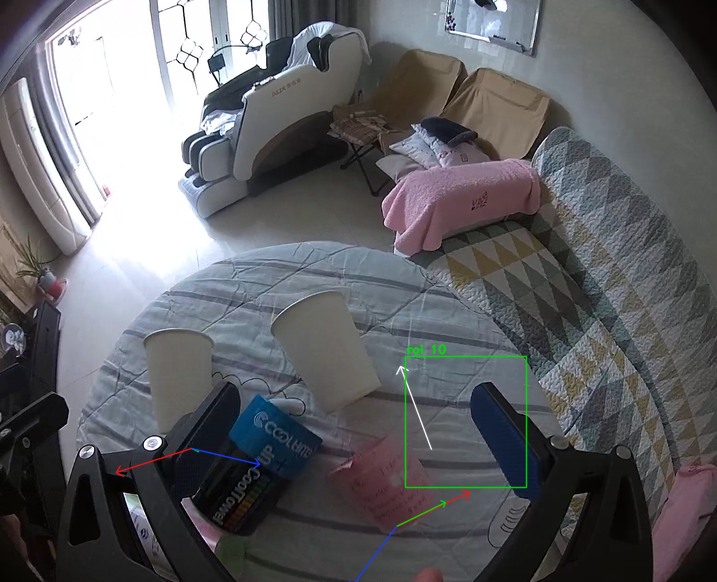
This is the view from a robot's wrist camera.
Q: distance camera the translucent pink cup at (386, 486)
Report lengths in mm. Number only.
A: 155
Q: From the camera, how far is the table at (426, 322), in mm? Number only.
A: 285
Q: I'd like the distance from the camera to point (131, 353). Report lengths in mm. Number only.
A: 255
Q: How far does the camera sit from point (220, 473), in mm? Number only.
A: 155
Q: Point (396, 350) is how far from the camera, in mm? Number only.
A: 272
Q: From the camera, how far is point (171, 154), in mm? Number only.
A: 1842
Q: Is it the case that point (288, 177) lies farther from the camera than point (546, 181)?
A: yes
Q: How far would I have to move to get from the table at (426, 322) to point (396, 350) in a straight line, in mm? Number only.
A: 45
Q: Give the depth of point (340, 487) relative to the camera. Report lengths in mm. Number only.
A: 164
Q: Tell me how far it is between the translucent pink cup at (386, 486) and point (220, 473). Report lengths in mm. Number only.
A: 117
